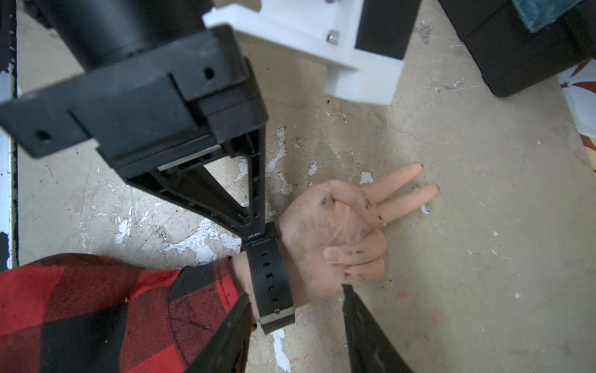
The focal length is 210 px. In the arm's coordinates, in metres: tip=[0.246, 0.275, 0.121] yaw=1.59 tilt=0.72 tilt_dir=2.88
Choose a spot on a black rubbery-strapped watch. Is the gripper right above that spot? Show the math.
Black rubbery-strapped watch: at (265, 260)
Going straight down, the gripper lands at: (284, 287)
Gap right in the picture: about -0.012 m
Gap up in the picture: about 0.014 m
Picture right, in the arm's axes = (cos(yaw), sin(yaw)) = (cos(1.59), sin(1.59)) = (-0.019, 1.000)
Picture up, in the arm's axes = (-sin(yaw), cos(yaw)) = (-1.000, -0.019)
Move = gap right * picture right + gap up * picture up = -0.012 * (-0.019, 1.000) + 0.014 * (-1.000, -0.019) = (-0.014, -0.012) m
New position = tip + move = (0.246, 0.275) + (-0.014, -0.012) = (0.232, 0.263) m
Distance to move = sqrt((-0.014)^2 + (-0.012)^2) = 0.018 m
Lined up (within 0.02 m)? 0.018 < 0.02, so yes
